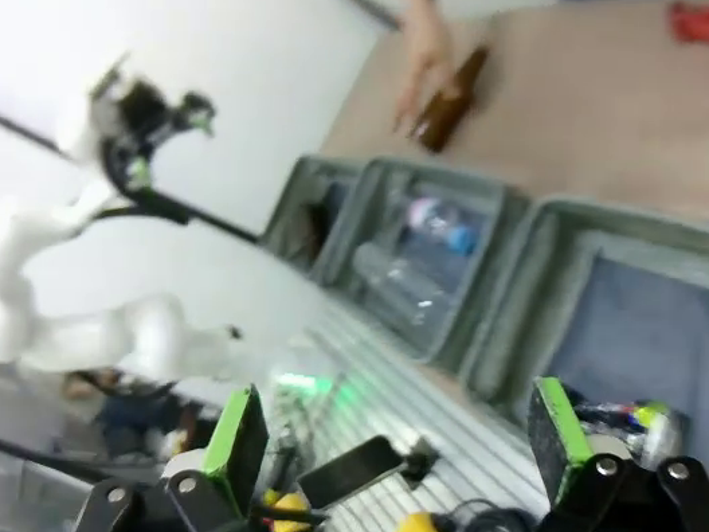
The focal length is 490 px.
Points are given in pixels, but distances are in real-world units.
Checking: how far is point (273,272) from point (200,186)? -> 0.36 m
Which of point (481,79) and point (269,133) is the camera farther from? -> point (269,133)
Estimate how far from the lens point (200,186) is. -> 1.39 m
How far away from the viewer does point (118,139) sit? -> 0.62 m
I want to know how far point (148,86) is from the camera. -> 0.61 m
What depth does the camera see point (273,272) at? -> 1.54 m
What's the straight distance from point (290,139) over to point (148,86)? -> 0.89 m
how far away is point (290,139) from the camera in this shot -> 1.49 m
